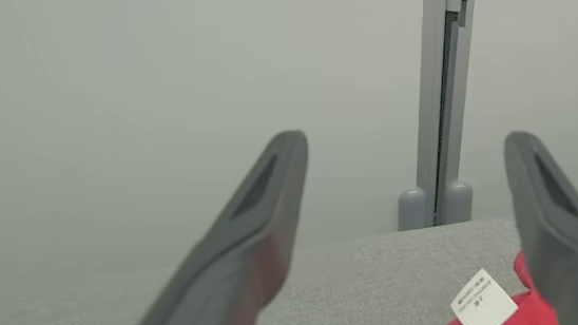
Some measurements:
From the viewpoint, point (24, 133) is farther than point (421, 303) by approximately 0.302 meters.
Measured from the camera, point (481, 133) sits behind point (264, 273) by 0.590 meters.
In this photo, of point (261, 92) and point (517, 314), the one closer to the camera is point (517, 314).
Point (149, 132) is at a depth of 0.645 meters.
